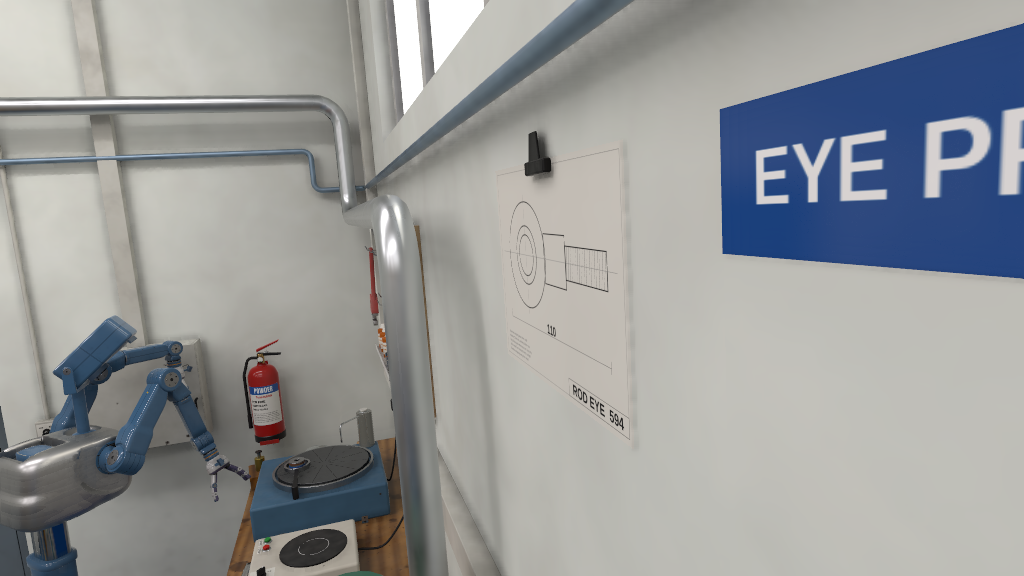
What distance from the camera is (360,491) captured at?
229.0 cm

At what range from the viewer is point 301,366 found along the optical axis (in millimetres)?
3122

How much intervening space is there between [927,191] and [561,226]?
1.462ft

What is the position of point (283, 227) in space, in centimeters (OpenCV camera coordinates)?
(-118.1, -31.3, 302.0)

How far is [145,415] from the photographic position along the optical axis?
2.247 meters

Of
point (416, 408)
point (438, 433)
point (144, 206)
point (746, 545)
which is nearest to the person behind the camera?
point (746, 545)

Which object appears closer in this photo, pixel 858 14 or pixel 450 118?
pixel 858 14

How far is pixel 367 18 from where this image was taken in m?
2.518

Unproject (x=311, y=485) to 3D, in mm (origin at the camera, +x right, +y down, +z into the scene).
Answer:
(-786, 774, 2290)

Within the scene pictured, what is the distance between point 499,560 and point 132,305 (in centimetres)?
245.5

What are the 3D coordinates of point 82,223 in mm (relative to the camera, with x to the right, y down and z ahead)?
(-2022, -304, 2752)

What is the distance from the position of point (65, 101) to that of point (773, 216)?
311.4 cm

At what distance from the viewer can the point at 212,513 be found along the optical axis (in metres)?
3.067

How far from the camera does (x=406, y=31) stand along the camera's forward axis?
2.137 m

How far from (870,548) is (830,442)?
0.191ft

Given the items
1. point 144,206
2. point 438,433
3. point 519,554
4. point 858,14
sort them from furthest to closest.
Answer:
1. point 144,206
2. point 438,433
3. point 519,554
4. point 858,14

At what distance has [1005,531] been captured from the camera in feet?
0.836

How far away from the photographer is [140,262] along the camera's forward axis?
2.842 m

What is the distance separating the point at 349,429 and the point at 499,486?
2.310 meters

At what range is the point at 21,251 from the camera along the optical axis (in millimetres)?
2691

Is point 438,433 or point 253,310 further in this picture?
point 253,310

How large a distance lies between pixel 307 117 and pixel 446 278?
1995mm

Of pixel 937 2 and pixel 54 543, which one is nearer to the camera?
pixel 937 2
